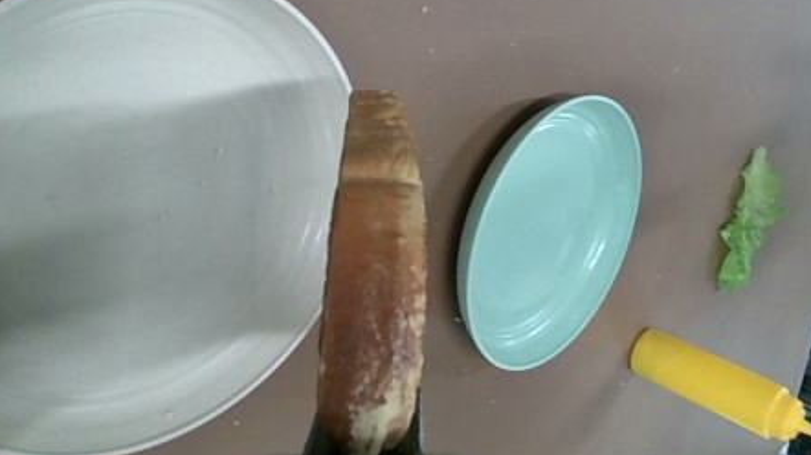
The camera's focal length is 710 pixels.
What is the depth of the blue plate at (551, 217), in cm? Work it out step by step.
True size ≈ 20.1 cm
Edges: (497, 364), (597, 98)
Size in the image = √((597 - 497)² + (364 - 98)²) = 284 px
Depth = focal length · true size / size in the image = 710 · 20.1 / 284 = 50.3 cm
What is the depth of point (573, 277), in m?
0.575
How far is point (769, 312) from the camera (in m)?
1.086
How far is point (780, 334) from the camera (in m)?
1.176
